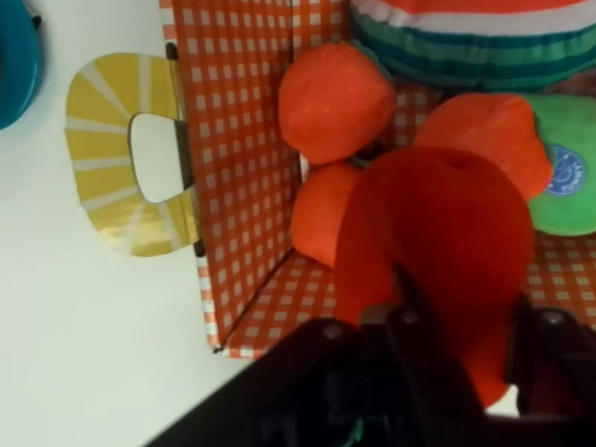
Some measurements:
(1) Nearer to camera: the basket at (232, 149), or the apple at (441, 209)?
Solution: Looks like the apple.
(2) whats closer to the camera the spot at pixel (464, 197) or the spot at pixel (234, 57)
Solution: The spot at pixel (464, 197) is the nearer one.
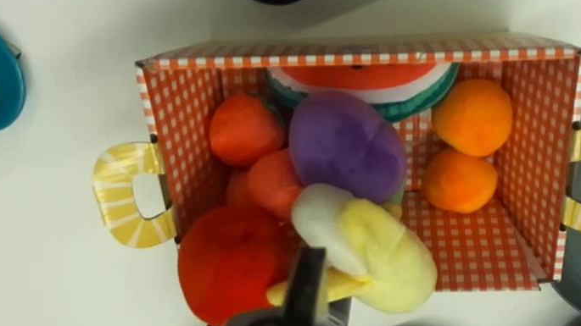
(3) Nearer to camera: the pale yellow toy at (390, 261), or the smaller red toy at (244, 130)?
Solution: Looks like the pale yellow toy.
